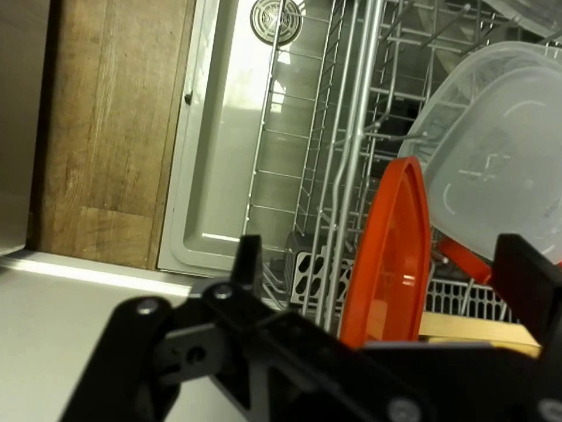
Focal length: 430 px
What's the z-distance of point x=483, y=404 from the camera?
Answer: 7.8cm
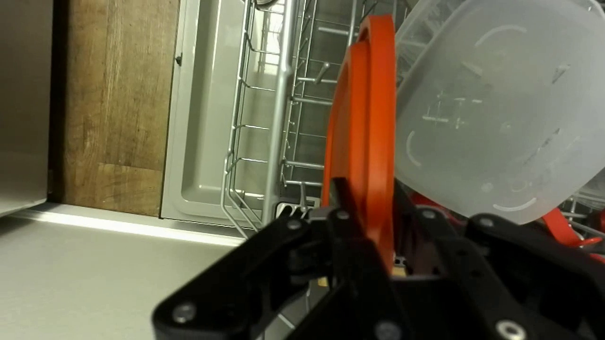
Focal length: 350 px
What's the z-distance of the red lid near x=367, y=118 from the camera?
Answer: 15.8cm
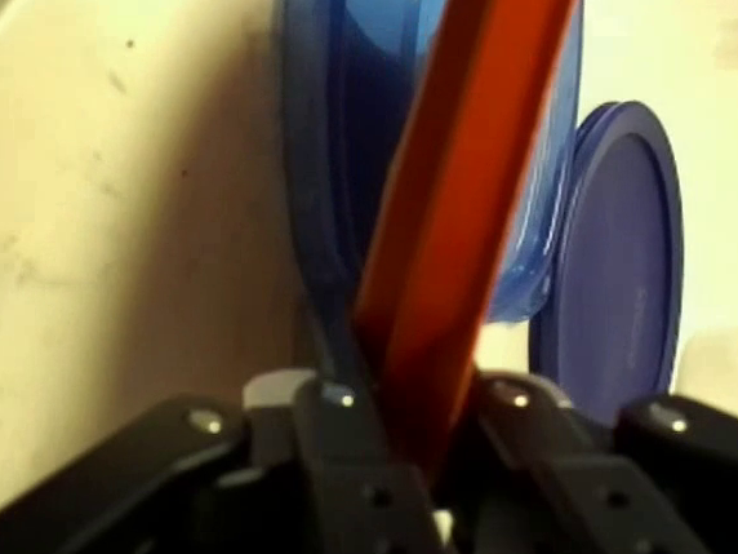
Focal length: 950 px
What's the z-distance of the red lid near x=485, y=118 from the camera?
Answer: 13.3cm
